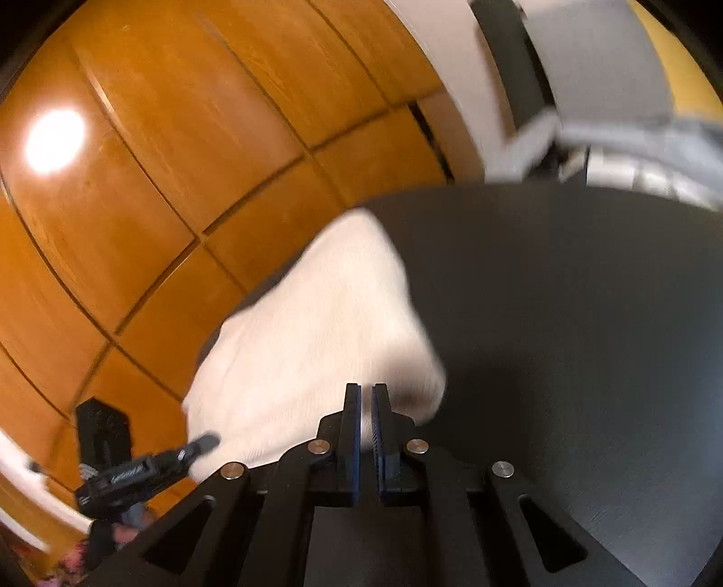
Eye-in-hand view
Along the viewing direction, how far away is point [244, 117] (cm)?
56.3 cm from the camera.
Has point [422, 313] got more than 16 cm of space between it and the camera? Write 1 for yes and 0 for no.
1
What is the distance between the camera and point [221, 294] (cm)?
Somewhere near 67.7 cm.
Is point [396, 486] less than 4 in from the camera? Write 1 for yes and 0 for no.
1
